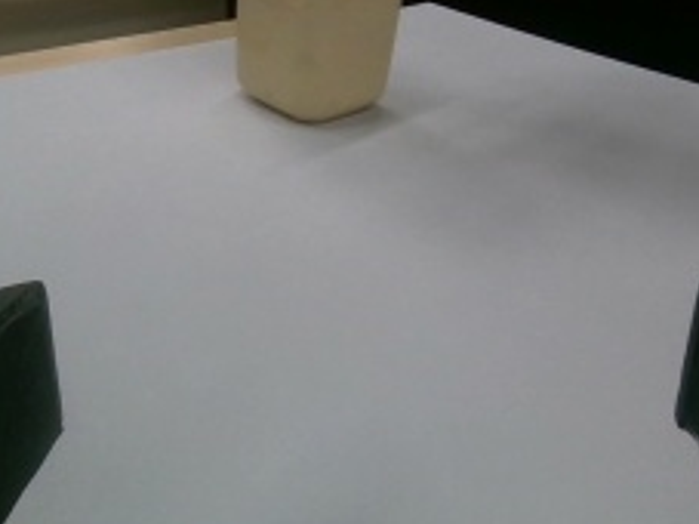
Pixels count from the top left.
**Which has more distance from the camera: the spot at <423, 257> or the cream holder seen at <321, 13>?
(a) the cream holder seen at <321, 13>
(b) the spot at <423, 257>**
a

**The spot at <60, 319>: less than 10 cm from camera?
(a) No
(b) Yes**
a

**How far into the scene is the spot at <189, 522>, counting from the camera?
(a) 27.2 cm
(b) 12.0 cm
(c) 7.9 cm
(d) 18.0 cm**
d

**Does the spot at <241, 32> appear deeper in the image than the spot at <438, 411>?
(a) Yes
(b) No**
a

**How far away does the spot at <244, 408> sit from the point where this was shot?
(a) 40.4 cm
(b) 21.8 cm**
b

